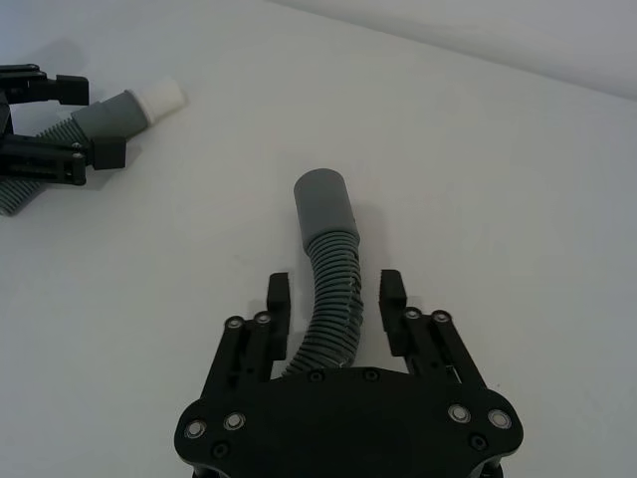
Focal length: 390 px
Please compare pixel (x=472, y=181) and pixel (x=603, y=73) and say which is nearer to the camera.
Answer: pixel (x=472, y=181)
How far are pixel (x=207, y=448) and pixel (x=294, y=64) from each other? (in inches)
Answer: 12.0 inches
Quick one: pixel (x=207, y=448) nearer the lens than pixel (x=9, y=244)? (Y/N)
Answer: Y
